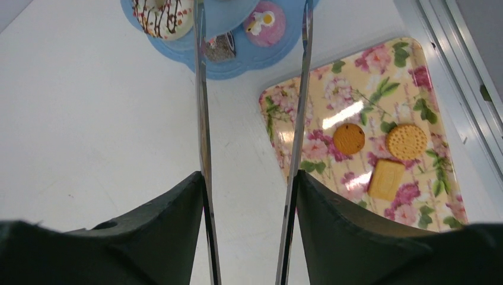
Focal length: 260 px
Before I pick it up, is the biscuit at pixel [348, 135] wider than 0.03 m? yes
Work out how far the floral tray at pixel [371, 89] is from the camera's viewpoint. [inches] 13.2 in
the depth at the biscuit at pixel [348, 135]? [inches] 13.7 in
